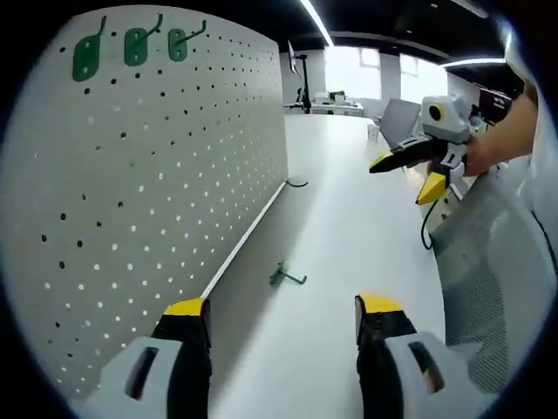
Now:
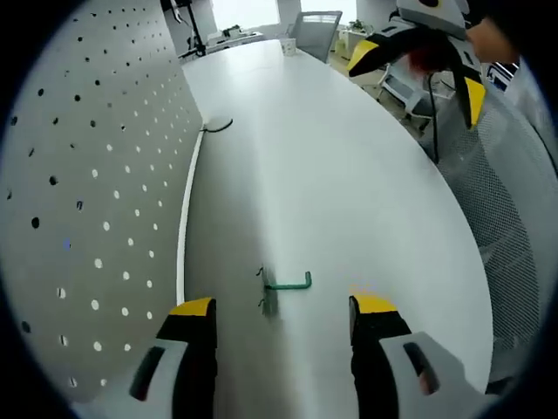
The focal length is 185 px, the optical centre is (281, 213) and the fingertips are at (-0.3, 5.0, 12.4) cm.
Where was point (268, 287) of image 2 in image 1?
[280, 272]
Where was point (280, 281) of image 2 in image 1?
[289, 272]
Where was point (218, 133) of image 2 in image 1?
[295, 188]
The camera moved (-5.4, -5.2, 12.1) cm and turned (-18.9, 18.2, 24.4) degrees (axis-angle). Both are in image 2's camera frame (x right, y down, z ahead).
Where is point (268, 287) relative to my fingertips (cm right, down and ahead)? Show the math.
Same point in image 1: (280, 272)
Lens distortion: small
Without the rotation = (280, 272) rotated by (18.9, -18.2, -24.4) degrees = (234, 219)
Parallax in y = 219 - 287 = -68 px
Pixels from centre = 219 - 213 = 6 px
Depth = (focal length * move down - pixels from centre * move ahead) / parallax = (185 * (-5.2) - 6 * 12.1) / (-68) = (-962 - 72.6) / (-68) = -1034.6 / (-68) = 15.2 cm
Right of the camera ~ -1.1 cm
Down from the camera ~ 6.4 cm
From the fingertips = (right, down, depth) - fingertips = (-1.1, 6.4, 15.2) - (-0.3, 5.0, 12.4) = (-0.8, 1.4, 2.8) cm
Would the fingertips close on that exact spot? no
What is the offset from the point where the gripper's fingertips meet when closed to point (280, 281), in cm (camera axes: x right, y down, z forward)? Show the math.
Same point in image 1: (289, 272)
Lens distortion: small
Without the rotation = (289, 272) rotated by (18.9, -18.2, -24.4) degrees = (242, 215)
Parallax in y = 215 - 281 = -66 px
Pixels from centre = 215 - 213 = 2 px
Depth = (focal length * move down - pixels from centre * move ahead) / parallax = (185 * (-5.2) - 2 * 12.1) / (-66) = (-962 - 24.2) / (-66) = -986.2 / (-66) = 14.9 cm
Right of the camera ~ -0.1 cm
Down from the camera ~ 5.8 cm
From the fingertips = (right, down, depth) - fingertips = (-0.1, 5.8, 14.9) - (-0.3, 5.0, 12.4) = (0.2, 0.8, 2.5) cm
Would the fingertips close on that exact spot? no
